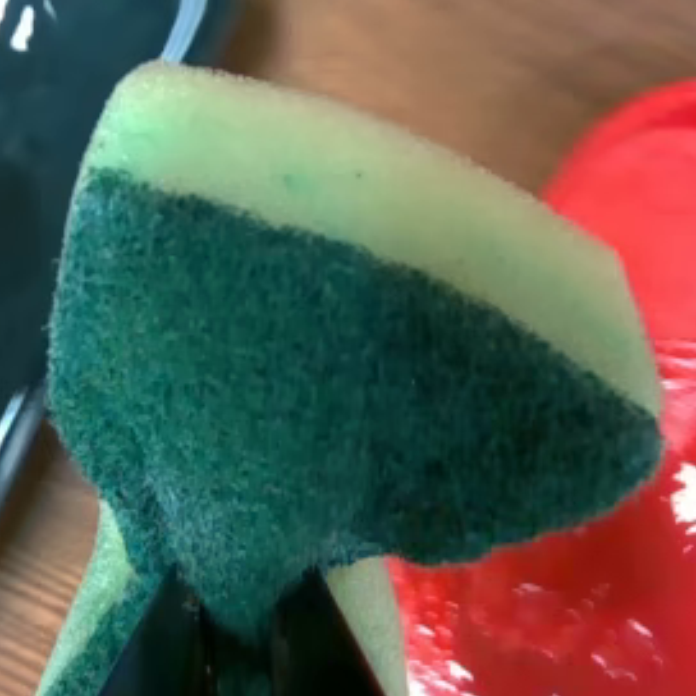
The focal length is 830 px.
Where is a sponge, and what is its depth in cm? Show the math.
Pixel: (356, 387)
Opposite edges: (53, 411), (658, 455)
Size in pixels = √((658 − 53)² + (455 − 411)²) = 607 px
Actual size ≈ 6.2 cm
Depth = focal length × actual size ÷ size in pixels = 830 × 6.2 ÷ 607 = 8.5 cm
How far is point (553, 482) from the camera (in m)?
0.084
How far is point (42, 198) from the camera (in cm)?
25.3
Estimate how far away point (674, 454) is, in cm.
28.1
